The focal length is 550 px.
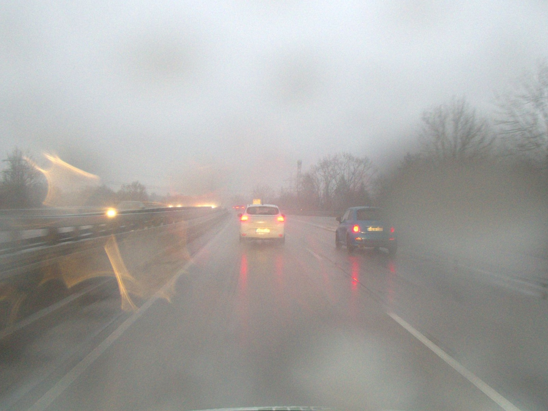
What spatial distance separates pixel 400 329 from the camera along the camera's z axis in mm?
7001

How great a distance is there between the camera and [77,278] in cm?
993

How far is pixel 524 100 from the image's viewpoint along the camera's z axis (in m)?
25.4

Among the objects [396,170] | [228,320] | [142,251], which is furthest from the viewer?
[396,170]

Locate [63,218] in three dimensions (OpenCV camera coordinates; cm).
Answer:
(-402, 23, 1057)

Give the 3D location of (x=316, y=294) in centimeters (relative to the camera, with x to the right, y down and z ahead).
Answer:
(73, 143, 933)

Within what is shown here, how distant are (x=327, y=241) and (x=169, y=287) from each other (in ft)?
25.2

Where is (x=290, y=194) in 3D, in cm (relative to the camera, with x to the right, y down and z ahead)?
(59, -36, 1969)

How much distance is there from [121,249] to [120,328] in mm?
8659

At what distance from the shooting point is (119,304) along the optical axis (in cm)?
836

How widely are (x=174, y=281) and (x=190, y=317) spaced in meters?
3.37

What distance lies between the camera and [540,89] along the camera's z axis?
25642mm

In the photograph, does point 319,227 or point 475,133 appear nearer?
point 319,227

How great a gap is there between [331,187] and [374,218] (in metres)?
1.59

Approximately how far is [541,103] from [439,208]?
11.1 meters

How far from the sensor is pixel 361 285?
55.8 ft

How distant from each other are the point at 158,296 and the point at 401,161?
10187mm

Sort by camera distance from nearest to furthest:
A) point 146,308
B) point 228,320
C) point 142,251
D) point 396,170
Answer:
point 228,320, point 146,308, point 142,251, point 396,170

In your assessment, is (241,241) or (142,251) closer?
(142,251)

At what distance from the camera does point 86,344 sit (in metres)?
6.18

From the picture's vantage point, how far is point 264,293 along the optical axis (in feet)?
63.8

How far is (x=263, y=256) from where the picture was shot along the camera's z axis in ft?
64.4

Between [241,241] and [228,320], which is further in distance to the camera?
[241,241]
